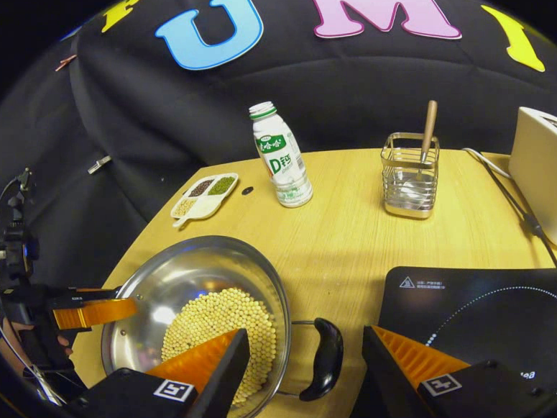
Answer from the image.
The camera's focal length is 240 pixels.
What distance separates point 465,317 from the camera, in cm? The depth is 12.5 centimeters.
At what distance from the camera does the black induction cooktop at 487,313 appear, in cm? Depth: 11.6 centimeters.
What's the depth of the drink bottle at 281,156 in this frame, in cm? Its depth is about 35.1 centimeters.
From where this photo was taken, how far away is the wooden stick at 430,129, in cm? 27.5 centimeters or so.
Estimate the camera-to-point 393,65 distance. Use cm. It's about 41.6 centimeters away.
